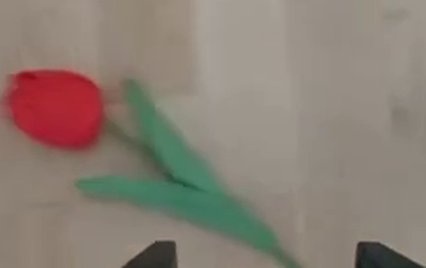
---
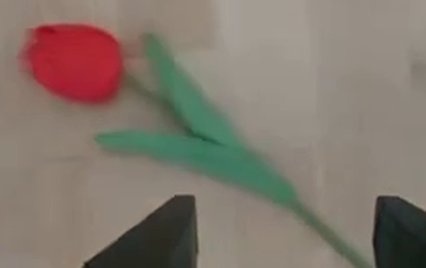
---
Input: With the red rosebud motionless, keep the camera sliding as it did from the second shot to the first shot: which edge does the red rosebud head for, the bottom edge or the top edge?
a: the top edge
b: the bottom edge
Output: b: the bottom edge
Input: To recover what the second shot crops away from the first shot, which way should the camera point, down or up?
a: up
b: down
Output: a: up
